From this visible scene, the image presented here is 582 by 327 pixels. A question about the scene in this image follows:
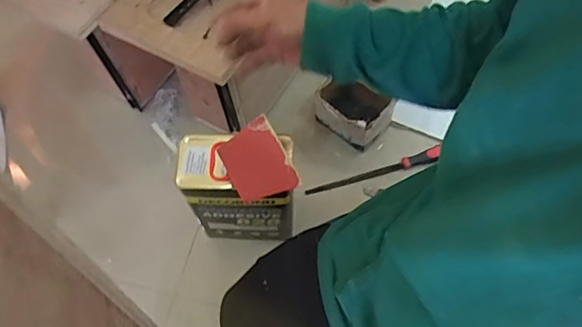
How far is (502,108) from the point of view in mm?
313

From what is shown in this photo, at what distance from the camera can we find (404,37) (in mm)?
452

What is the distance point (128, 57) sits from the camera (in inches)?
34.25

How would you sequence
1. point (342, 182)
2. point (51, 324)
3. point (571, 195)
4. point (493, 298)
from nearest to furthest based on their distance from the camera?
point (571, 195)
point (51, 324)
point (493, 298)
point (342, 182)

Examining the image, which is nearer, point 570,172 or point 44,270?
point 570,172

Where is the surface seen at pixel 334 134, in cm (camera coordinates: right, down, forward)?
(8.9, -6.0, 95.8)

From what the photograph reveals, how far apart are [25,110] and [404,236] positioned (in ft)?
3.23

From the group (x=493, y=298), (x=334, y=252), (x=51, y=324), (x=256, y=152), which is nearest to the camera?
(x=51, y=324)

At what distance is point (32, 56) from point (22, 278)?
2.926 ft

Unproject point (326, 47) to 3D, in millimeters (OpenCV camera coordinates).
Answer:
(36, -116, 462)

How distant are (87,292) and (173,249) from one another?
22.06 inches

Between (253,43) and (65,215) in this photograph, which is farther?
(65,215)

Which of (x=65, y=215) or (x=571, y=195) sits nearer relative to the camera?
(x=571, y=195)

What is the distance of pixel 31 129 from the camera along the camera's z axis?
114.4 cm

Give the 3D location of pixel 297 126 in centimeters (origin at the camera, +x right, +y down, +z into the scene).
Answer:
(1.3, -7.5, 95.5)

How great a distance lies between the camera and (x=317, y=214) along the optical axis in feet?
2.86

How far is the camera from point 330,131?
959 mm

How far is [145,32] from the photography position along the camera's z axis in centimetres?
71.1

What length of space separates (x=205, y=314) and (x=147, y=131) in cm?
44.5

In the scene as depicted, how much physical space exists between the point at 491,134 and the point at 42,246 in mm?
311

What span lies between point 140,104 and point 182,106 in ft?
0.30

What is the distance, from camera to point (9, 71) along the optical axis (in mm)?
1010

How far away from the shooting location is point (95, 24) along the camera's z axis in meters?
0.74
